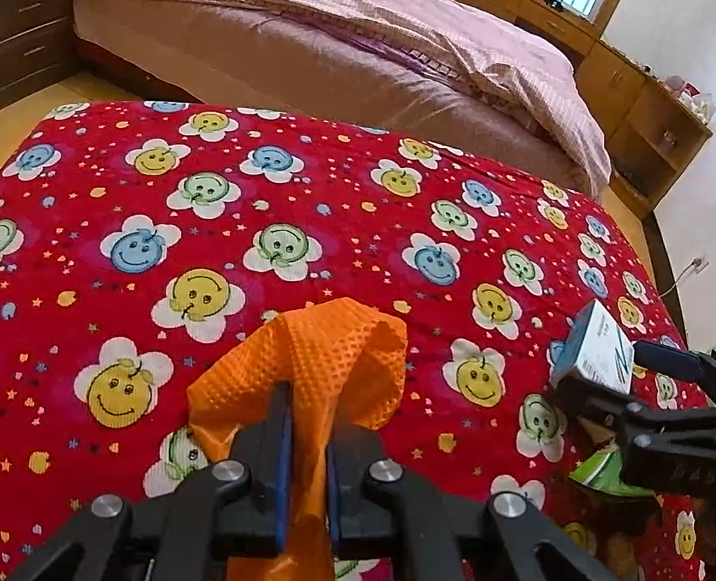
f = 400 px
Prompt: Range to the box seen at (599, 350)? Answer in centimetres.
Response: 19.7 centimetres

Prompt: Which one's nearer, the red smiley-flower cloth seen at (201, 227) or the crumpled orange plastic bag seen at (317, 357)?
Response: the crumpled orange plastic bag

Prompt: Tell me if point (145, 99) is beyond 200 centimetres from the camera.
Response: no

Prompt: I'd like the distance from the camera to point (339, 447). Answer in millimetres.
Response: 93 millimetres

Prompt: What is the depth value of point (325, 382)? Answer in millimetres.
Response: 108 millimetres

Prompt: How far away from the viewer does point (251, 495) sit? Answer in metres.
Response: 0.075 metres

